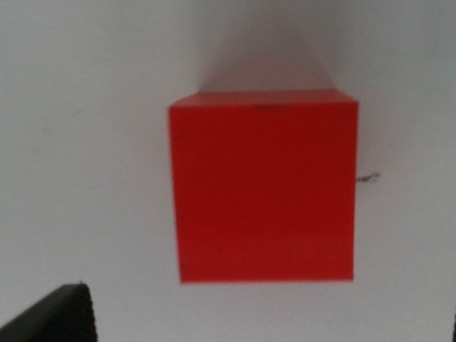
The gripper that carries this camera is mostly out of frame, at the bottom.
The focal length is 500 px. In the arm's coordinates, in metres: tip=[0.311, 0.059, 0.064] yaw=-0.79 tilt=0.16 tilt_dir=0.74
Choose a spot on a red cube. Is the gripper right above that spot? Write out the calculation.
Red cube: at (263, 190)
Where the gripper would land: (271, 248)
Offset right in the picture ≈ -0.004 m
Offset up in the picture ≈ 0.032 m
Picture right, in the arm's axes = (cos(yaw), sin(yaw)) = (cos(-0.79), sin(-0.79)) = (0.704, -0.710)
Picture up, in the arm's axes = (-sin(yaw), cos(yaw)) = (0.710, 0.704)
Move = offset right × picture right + offset up × picture up = -0.004 × (0.704, -0.710) + 0.032 × (0.710, 0.704) = (0.020, 0.025) m
New position = tip + move = (0.311, 0.059) + (0.020, 0.025) = (0.331, 0.084) m
Distance to move = √(0.020² + 0.025²) = 0.032 m
Lined up (within 0.02 m)? 0.032 ≥ 0.02, so no
